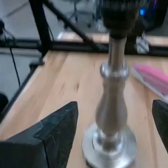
TCP to the stand at (112, 102) along tool axis - 10.7 cm
